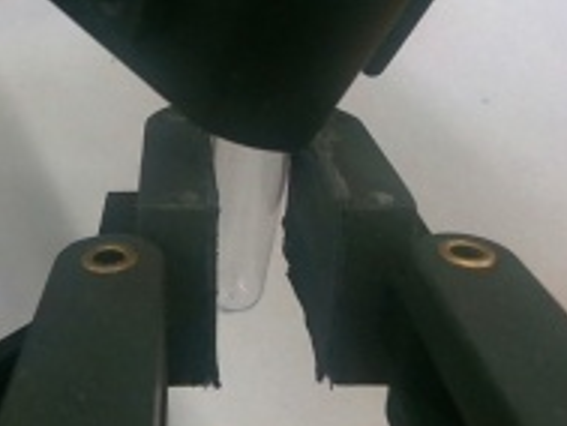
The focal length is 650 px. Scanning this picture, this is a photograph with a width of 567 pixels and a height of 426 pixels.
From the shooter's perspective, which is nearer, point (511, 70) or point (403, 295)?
point (403, 295)

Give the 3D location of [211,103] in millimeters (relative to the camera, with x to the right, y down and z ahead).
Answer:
(-8, -12, 72)

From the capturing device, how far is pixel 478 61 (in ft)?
0.878

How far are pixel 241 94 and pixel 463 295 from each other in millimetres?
31

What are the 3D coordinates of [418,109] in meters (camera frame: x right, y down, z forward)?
(0.050, -0.039, 0.252)

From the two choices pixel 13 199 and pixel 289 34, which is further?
pixel 13 199

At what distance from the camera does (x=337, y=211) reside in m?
0.078

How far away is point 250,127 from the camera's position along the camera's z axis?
0.242 ft

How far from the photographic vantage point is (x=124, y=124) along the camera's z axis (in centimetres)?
25.1

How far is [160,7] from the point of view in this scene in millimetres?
66

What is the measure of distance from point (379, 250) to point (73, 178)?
178 millimetres

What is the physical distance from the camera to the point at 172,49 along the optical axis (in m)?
0.070

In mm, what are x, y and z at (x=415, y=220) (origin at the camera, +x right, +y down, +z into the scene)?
(15, 1, 80)

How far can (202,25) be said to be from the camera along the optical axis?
0.218 ft

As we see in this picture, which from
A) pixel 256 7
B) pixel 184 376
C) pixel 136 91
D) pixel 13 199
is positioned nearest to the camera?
pixel 256 7

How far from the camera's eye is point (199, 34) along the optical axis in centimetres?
6.7

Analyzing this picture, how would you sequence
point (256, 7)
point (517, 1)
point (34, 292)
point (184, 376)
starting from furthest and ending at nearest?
point (517, 1) → point (34, 292) → point (184, 376) → point (256, 7)

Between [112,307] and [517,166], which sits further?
[517,166]

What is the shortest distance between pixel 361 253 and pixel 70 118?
7.97 inches

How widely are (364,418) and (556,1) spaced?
0.669ft

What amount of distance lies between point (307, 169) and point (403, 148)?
0.157 metres

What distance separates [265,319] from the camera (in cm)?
20.0
